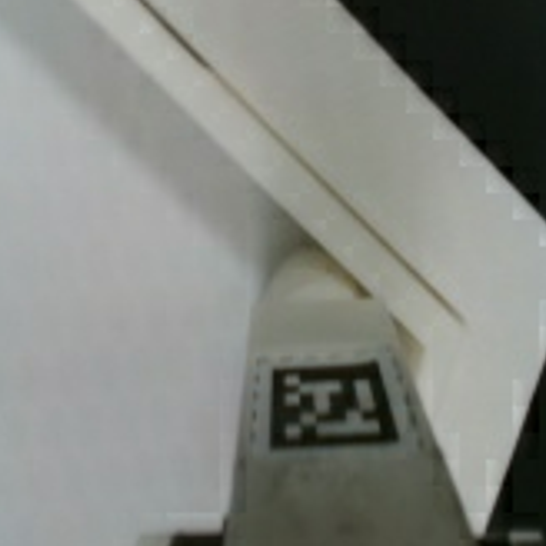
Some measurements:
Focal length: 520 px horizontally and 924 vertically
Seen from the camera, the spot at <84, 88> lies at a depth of 14 cm.
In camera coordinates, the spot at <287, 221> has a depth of 15 cm.
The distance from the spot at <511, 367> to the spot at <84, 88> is 12 cm.
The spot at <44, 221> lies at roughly 15 cm from the camera.
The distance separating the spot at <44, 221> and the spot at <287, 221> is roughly 7 cm.
